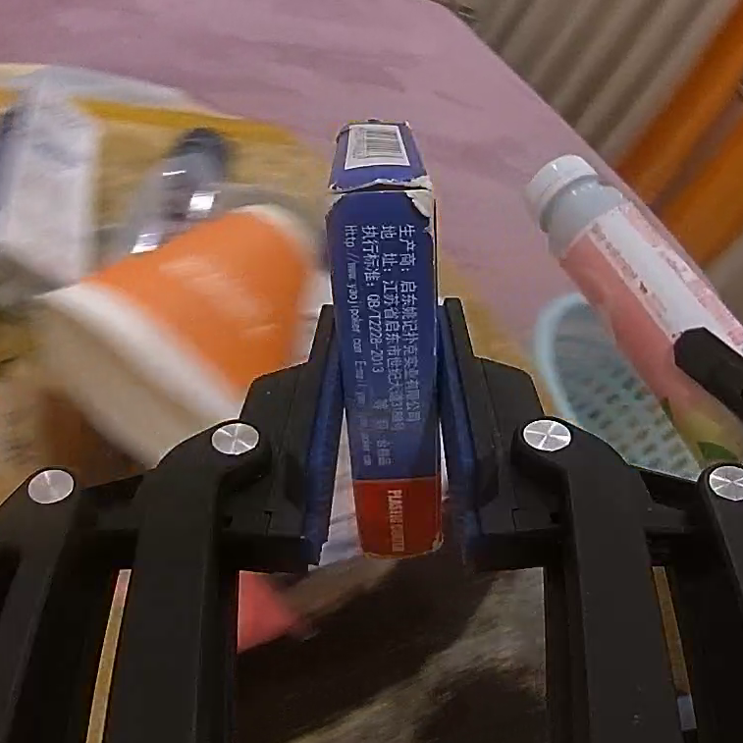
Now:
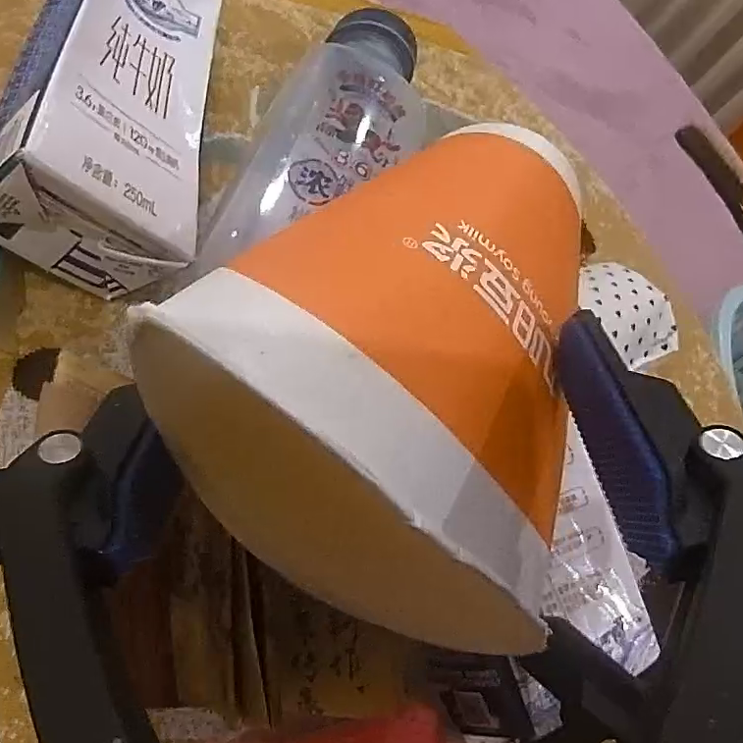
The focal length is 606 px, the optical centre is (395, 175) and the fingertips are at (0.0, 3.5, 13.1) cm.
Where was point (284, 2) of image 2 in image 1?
[146, 128]
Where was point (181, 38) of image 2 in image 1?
[72, 168]
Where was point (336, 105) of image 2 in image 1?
[170, 199]
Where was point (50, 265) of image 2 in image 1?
[10, 307]
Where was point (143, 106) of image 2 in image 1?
[53, 213]
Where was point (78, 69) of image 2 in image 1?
[17, 196]
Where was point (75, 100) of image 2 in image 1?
[18, 213]
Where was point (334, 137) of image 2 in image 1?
[171, 219]
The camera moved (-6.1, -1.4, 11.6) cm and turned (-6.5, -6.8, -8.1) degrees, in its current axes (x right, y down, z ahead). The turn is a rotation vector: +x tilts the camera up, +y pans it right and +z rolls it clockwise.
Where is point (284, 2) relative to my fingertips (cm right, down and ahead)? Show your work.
Match in image 1: (146, 128)
Lens distortion: too large to triangulate
Depth by eye ~ 28.4 cm
Right of the camera ~ -5.4 cm
Down from the camera ~ -8.4 cm
Offset = (right, down, depth) - fingertips = (-5.4, -8.4, 28.4) - (0.0, 3.5, 13.1) = (-5.4, -11.9, 15.3) cm
Would the fingertips close on that exact spot? no
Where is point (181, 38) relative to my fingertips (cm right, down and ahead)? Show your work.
Match in image 1: (72, 168)
Lens distortion: significant, but it mostly cancels in the depth
Corrected for the turn = (72, 168) rotated by (6.5, 6.8, 8.1) degrees = (165, 62)
Disparity in y = 62 - 38 = 24 px
Pixels from centre = 62 - 175 = -113 px
Depth = (focal length * move down - pixels from centre * move ahead) / disparity = (606 * (-1.4) - (-113) * 11.6) / 24 = (-848.4 - (-1310.8)) / 24 = 462.4 / 24 = 19.3 cm
Right of the camera ~ -7.3 cm
Down from the camera ~ -4.6 cm
Offset = (right, down, depth) - fingertips = (-7.3, -4.6, 19.3) - (0.0, 3.5, 13.1) = (-7.3, -8.1, 6.2) cm
Would the fingertips close on that exact spot? no
